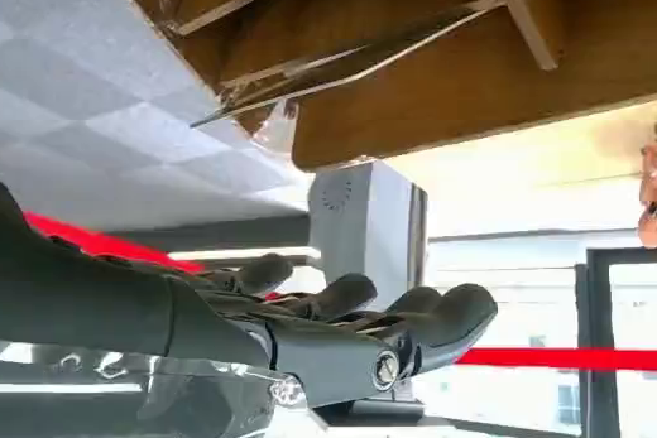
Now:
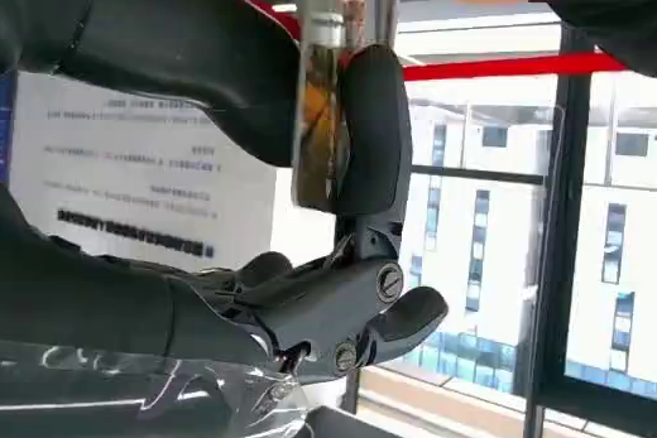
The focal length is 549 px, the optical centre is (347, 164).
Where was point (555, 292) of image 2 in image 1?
out of view
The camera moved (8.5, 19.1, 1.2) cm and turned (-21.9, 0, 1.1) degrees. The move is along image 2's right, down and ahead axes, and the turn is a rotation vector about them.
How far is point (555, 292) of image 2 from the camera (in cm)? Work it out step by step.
In image 1: out of view, so can't triangulate
Depth by eye ≈ 320.7 cm
